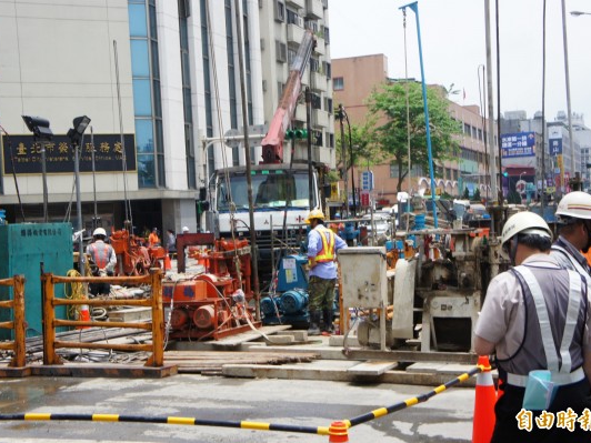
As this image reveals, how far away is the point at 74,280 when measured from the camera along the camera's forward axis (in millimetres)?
10200

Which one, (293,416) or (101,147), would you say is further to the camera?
(101,147)

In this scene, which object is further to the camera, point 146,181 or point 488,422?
point 146,181

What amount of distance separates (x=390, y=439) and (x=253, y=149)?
40.0 m

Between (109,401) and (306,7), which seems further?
(306,7)

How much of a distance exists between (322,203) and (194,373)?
1117 centimetres

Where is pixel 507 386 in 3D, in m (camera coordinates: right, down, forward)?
(1.02, 0.80, 4.05)

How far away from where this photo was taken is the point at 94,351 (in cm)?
1150

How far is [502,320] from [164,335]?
819 centimetres

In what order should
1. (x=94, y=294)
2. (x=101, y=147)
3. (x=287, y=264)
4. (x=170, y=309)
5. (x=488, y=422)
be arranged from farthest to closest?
1. (x=101, y=147)
2. (x=94, y=294)
3. (x=287, y=264)
4. (x=170, y=309)
5. (x=488, y=422)

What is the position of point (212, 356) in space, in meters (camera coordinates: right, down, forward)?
(-1.06, 1.74, 10.67)

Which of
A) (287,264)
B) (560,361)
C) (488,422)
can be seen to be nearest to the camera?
(560,361)

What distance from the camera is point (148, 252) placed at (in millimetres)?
23904

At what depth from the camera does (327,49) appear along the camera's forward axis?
6780 cm

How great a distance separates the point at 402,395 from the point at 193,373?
2.78m

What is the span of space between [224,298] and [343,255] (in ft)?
9.68

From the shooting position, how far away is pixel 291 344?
11.6 m

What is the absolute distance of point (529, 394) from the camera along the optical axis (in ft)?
12.5

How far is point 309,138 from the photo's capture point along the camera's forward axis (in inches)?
649

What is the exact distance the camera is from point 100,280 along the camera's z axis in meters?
9.68

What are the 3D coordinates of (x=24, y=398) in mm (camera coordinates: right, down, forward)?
(-2909, 1900, 8931)

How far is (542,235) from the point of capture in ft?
13.5

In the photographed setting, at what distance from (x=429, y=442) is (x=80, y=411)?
3.54 metres
